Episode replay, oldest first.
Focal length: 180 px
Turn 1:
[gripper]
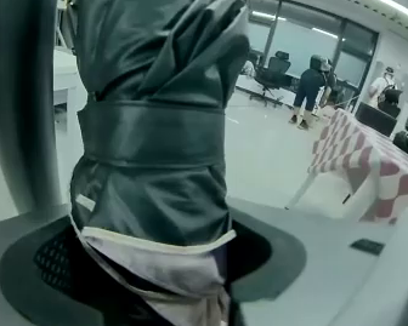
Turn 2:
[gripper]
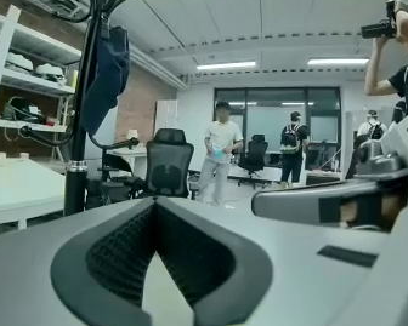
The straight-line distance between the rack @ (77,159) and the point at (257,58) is 4.3 metres.
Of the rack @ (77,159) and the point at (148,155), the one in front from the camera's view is the rack @ (77,159).
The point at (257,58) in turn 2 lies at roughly 3.7 metres from the camera.
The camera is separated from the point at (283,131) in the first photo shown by 2.8 metres.
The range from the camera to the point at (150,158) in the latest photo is 1.9 metres.
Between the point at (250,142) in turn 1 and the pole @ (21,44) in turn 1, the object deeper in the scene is the point at (250,142) in turn 1.
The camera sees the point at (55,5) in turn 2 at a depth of 1.2 metres.
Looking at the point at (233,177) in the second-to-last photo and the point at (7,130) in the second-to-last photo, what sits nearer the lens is the point at (7,130) in the second-to-last photo.
